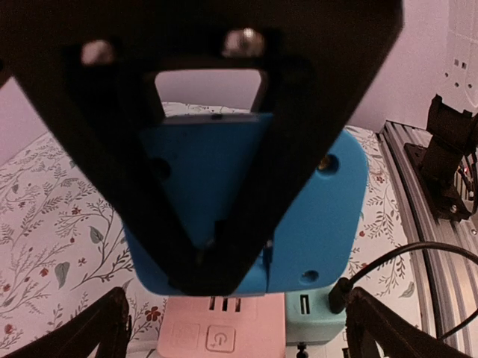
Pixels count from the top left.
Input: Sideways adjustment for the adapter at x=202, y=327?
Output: From here, 0.016 meters to the left.
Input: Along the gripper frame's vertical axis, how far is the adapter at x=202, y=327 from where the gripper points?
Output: 0.021 meters down in the wrist view.
